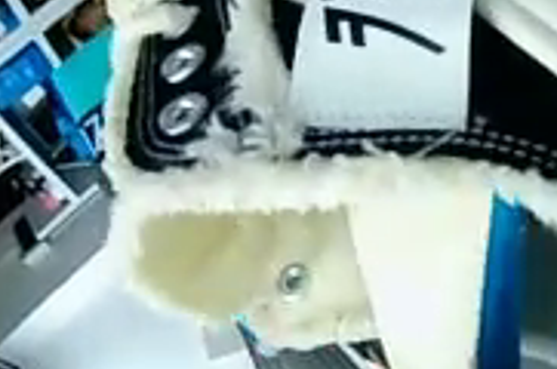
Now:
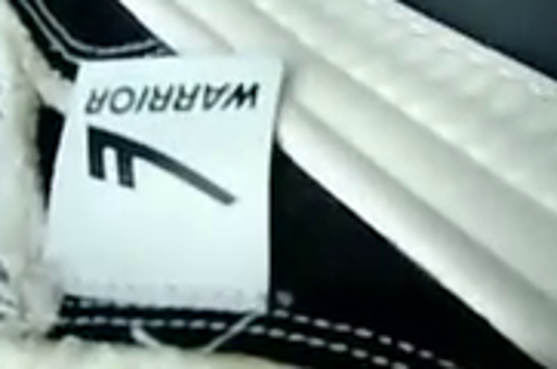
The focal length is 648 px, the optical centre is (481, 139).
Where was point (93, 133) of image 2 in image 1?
[330, 12]
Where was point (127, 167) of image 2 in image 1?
[359, 32]
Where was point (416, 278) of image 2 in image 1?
out of view
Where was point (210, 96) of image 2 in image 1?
out of view
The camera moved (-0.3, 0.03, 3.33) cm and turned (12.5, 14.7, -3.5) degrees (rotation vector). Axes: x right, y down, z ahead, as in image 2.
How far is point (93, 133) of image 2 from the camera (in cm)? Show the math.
In image 1: (330, 12)
Lens distortion: too large to triangulate
Estimated depth ≈ 8.2 cm
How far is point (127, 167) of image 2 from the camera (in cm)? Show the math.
In image 1: (359, 32)
Lens distortion: too large to triangulate
Estimated depth ≈ 8.1 cm
